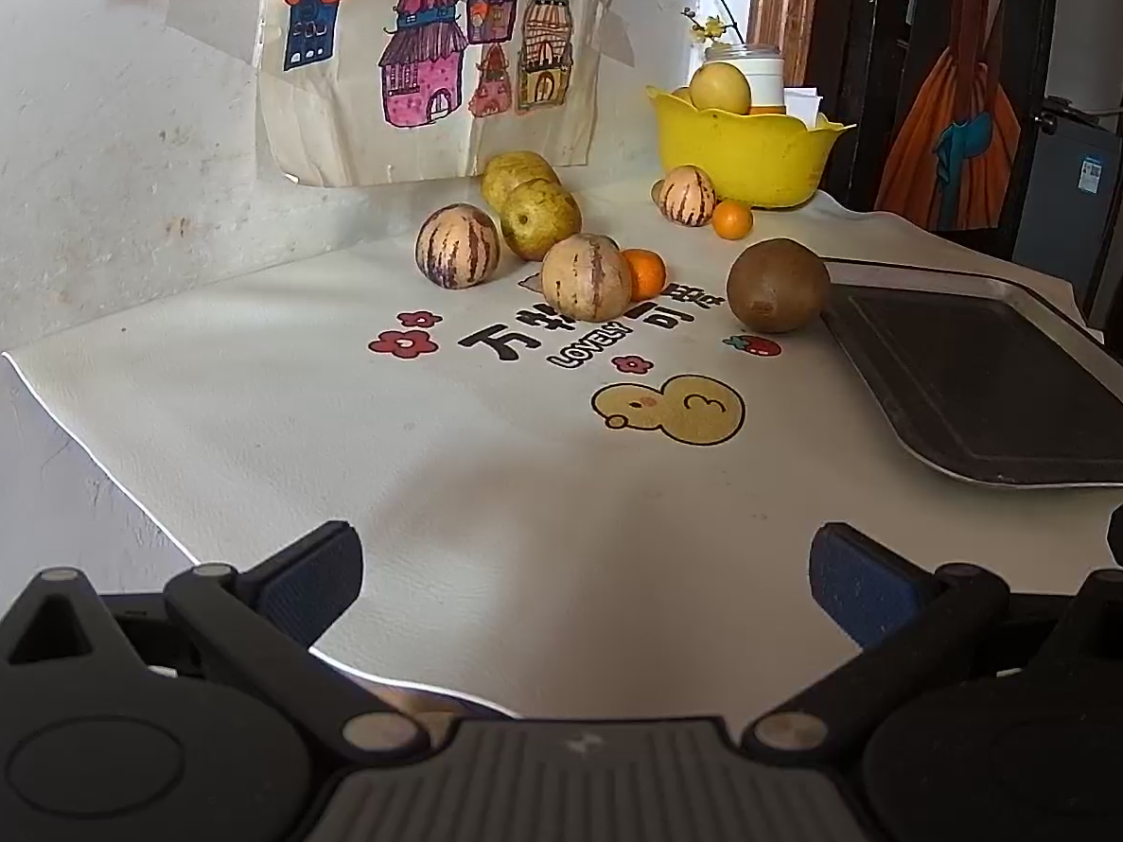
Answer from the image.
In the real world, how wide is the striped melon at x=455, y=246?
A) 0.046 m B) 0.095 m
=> A) 0.046 m
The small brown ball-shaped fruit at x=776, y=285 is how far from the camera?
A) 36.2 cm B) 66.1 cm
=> A) 36.2 cm
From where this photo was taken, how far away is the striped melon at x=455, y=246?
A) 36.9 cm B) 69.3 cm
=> A) 36.9 cm
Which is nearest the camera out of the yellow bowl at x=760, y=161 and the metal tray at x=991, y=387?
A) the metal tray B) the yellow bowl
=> A) the metal tray
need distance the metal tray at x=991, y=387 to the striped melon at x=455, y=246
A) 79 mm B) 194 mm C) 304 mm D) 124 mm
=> C) 304 mm
